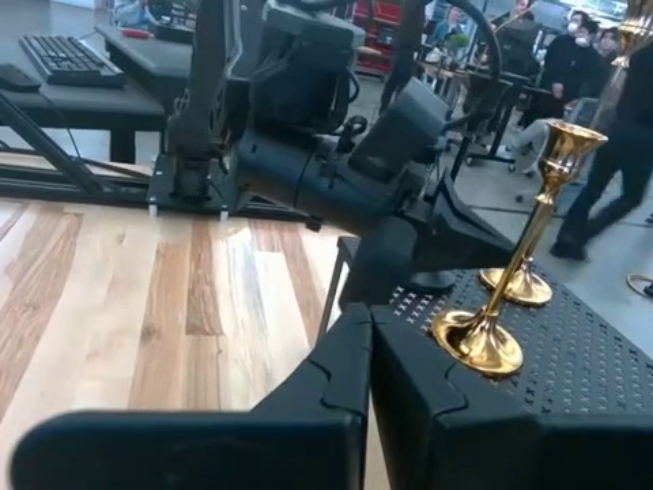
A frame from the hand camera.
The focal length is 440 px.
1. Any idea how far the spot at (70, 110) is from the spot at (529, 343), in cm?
approx 87.0 centimeters
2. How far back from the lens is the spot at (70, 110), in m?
The camera is 0.827 meters from the spot at (70, 110).
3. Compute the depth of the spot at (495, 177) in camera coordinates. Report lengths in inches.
Around 167.0 inches.
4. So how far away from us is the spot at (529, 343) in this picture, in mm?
330 millimeters or so.
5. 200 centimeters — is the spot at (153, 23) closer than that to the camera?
yes
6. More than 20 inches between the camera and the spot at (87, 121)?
yes
